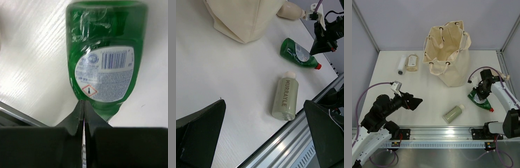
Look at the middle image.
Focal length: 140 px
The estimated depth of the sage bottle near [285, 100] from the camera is 39.1cm.
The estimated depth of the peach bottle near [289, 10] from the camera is 62.5cm.
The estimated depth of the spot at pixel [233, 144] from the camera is 33.9cm.
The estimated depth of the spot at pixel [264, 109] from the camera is 41.9cm.
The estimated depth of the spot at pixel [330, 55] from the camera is 78.6cm.
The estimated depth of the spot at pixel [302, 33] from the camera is 70.1cm.
